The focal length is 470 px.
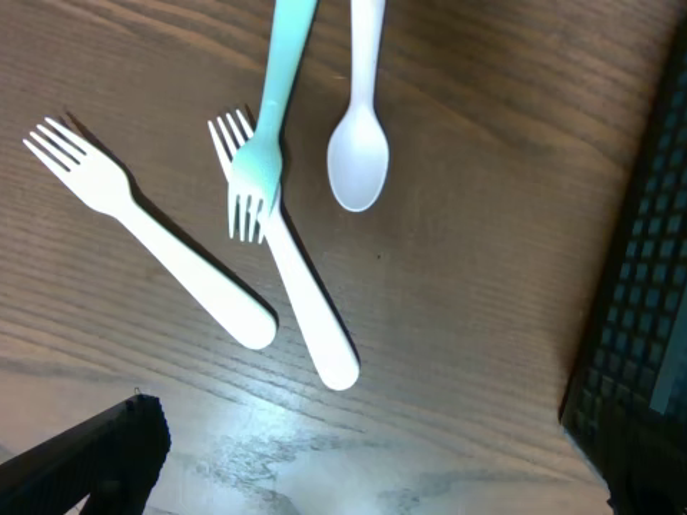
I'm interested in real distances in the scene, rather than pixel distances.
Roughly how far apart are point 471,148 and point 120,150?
0.635 ft

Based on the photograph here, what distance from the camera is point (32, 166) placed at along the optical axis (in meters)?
0.260

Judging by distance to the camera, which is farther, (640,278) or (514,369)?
(514,369)

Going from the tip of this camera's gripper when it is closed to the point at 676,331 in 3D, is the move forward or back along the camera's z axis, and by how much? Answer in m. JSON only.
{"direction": "forward", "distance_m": 0.091}

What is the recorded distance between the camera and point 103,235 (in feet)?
0.857

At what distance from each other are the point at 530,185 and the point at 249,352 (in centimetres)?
18.6

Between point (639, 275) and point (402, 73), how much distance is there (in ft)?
0.544

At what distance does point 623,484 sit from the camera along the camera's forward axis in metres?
0.083

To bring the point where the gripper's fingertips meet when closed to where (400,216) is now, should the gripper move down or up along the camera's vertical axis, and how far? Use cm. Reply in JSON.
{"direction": "up", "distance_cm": 5.7}

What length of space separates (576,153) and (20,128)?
12.12 inches

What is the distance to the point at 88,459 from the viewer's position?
0.075 metres

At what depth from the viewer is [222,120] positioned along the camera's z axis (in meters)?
0.259

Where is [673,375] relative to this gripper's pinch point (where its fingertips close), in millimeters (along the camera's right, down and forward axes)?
(131, 15, 87)

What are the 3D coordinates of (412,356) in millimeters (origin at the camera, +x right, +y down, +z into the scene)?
(40, 57, 264)

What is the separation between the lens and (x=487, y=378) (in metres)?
0.264

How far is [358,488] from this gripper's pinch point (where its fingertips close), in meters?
0.197

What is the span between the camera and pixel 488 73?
0.259 meters

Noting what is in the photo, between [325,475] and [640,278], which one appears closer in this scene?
[640,278]

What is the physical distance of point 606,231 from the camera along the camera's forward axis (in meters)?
0.262

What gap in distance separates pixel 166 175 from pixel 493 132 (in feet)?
0.602

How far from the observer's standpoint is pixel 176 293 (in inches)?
10.32

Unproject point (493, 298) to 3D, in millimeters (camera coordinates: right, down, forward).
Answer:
(87, 24, 263)

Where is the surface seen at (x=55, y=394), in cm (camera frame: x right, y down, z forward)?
(-15.7, 7.5, 26.4)

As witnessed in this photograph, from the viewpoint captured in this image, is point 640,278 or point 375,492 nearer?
point 640,278

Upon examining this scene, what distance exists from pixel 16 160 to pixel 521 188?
278mm
